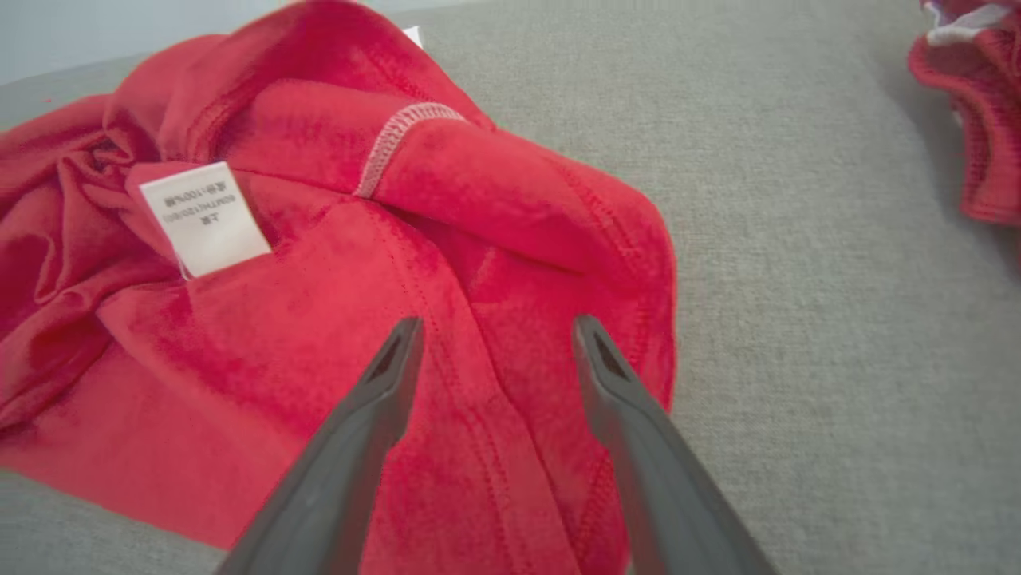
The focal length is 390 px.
Determine the physical width of the white care label at pixel (196, 200). A rough figure will do.
Approx. 0.03 m
Say the depth of the red cloth at pixel (179, 378). A rough figure will do.
Approx. 0.12 m
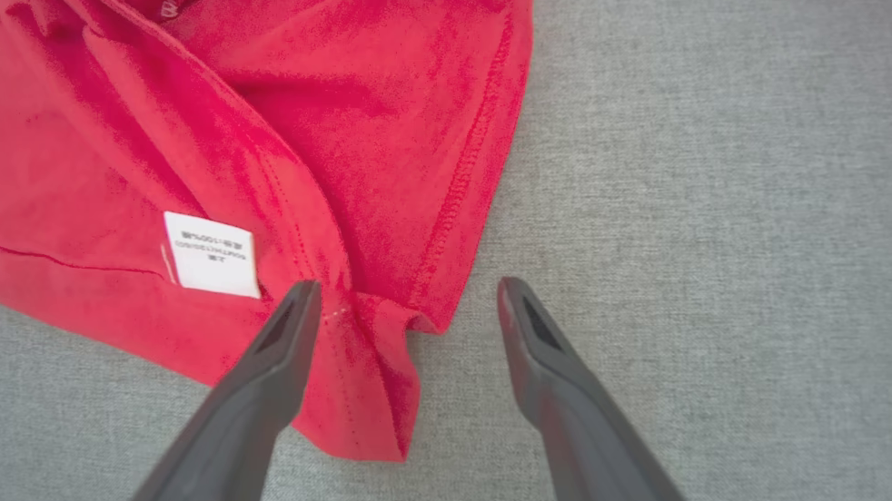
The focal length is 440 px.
Say the depth of the white care label at pixel (211, 244). A rough figure will do.
Approx. 0.13 m
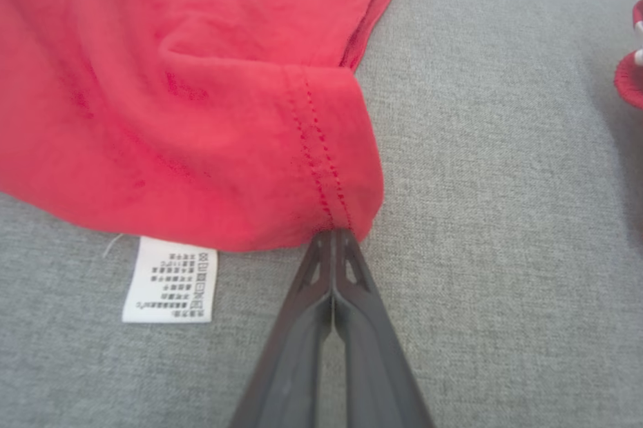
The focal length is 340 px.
Say the depth of the white care label at pixel (170, 292). A rough figure will do.
Approx. 0.11 m
